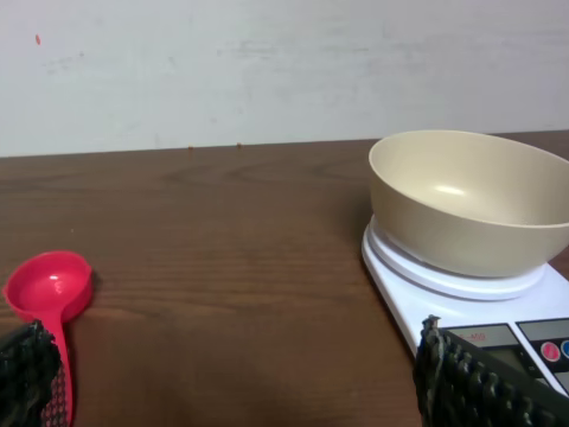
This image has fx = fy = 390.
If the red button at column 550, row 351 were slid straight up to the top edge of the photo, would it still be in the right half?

Yes.

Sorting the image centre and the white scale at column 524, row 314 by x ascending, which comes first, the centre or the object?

The centre.

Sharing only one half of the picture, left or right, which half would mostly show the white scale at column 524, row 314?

Right.

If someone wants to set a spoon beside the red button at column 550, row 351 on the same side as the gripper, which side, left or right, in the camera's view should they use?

Left.

